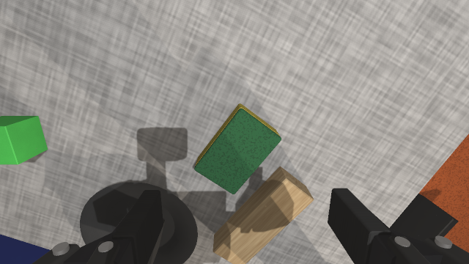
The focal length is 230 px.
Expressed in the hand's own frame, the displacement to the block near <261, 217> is 1.2 in to the right, 4.0 in down and 5.1 in forward.
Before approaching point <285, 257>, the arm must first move 2.9 in to the right and 7.9 in down.
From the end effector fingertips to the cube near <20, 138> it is 10.3 in.
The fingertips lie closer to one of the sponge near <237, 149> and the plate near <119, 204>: the sponge.
